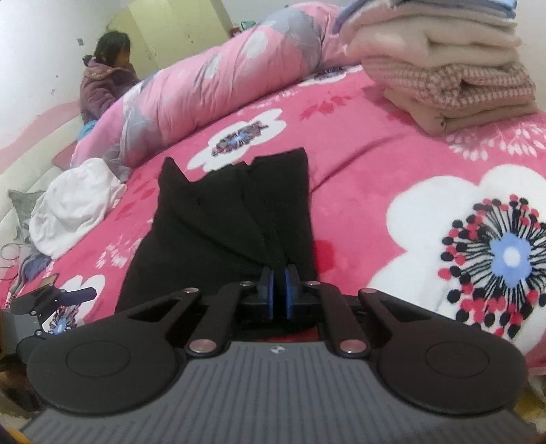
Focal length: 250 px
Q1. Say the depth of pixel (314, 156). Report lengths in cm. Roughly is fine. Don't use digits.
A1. Thirty-six centimetres

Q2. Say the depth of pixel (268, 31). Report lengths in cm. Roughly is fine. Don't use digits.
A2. Sixty-six centimetres

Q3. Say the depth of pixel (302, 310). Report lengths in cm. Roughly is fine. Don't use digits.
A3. Nine centimetres

